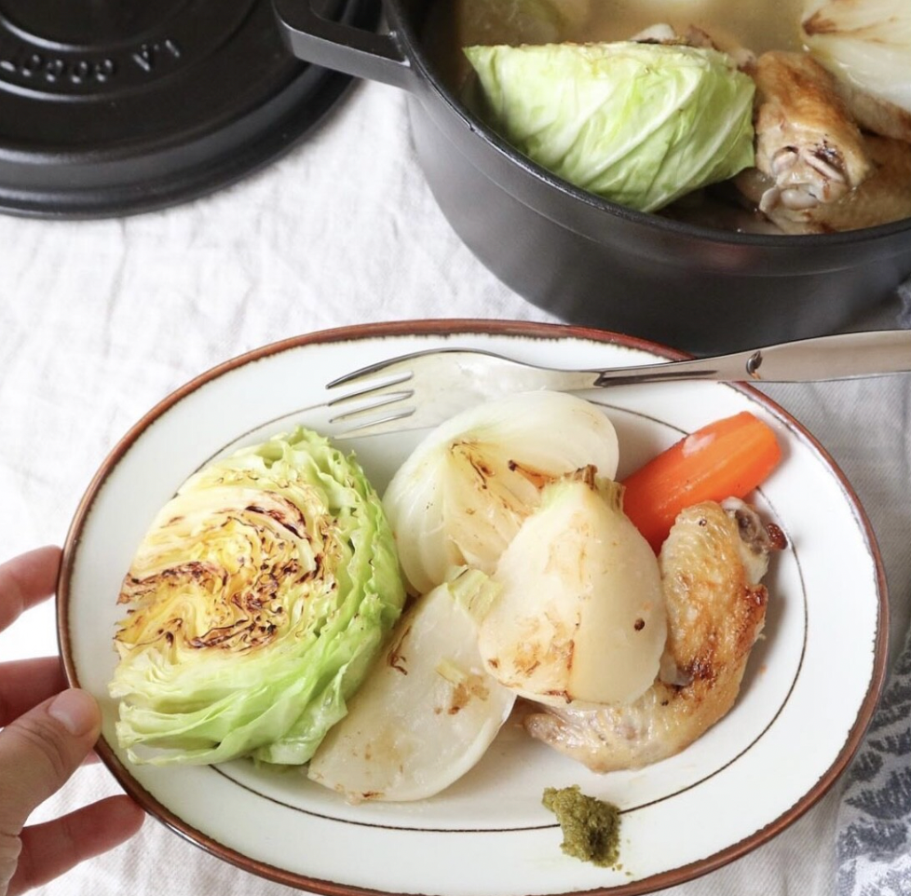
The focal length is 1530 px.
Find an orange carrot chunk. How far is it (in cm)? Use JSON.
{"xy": [700, 472], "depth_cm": 48.1}
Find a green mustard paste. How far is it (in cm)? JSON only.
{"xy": [586, 825], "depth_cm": 44.5}
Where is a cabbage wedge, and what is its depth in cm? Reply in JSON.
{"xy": [255, 607], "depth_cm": 46.1}
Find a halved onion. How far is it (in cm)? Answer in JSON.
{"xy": [489, 479], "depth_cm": 46.9}
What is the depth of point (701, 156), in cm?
49.0
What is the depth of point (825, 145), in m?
0.484
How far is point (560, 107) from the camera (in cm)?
48.6
